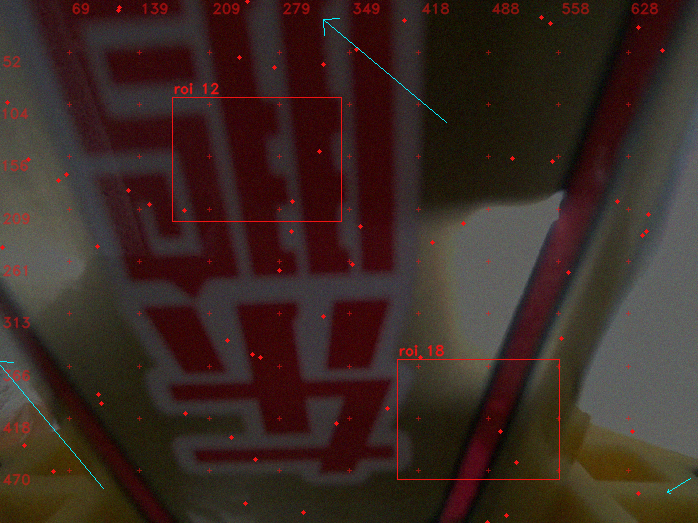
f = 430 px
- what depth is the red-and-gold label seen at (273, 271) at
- 4.1 cm or so.
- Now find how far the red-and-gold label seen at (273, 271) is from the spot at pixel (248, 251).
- Around 0.3 cm, point to point.
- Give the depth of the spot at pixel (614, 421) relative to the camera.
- Roughly 12.2 cm from the viewpoint.
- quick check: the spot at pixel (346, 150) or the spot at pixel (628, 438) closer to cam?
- The spot at pixel (346, 150) is closest.
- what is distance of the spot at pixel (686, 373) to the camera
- I'd estimate 11.4 cm.
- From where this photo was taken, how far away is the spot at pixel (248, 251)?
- 4.0 cm.
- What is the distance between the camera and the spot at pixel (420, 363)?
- I'd say 4.7 cm.
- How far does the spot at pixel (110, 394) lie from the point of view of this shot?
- Around 4.9 cm.
